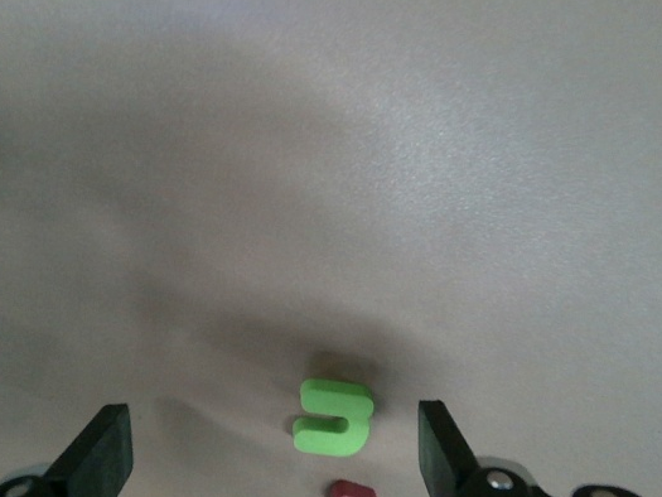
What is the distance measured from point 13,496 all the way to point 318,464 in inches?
3.92

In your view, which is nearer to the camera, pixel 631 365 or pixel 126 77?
pixel 126 77

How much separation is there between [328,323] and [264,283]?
0.99 inches

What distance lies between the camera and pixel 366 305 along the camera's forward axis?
0.162 m

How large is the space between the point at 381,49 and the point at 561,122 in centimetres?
6.1

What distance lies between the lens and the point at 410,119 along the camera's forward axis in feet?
0.489

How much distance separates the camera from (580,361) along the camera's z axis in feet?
0.565

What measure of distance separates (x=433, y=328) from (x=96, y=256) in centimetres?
11.2

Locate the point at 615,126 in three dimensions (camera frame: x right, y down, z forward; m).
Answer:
(0.089, -0.038, 0.155)

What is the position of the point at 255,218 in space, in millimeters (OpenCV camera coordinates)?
(-24, -9, 152)

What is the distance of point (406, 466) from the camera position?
0.177 meters

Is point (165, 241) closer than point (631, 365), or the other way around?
point (165, 241)

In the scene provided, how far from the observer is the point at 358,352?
0.542ft

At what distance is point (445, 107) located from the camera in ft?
0.489

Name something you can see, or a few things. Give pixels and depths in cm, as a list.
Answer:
- bright green letter (334,410): 16.1 cm

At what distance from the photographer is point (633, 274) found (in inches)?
6.55

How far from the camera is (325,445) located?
6.45 inches
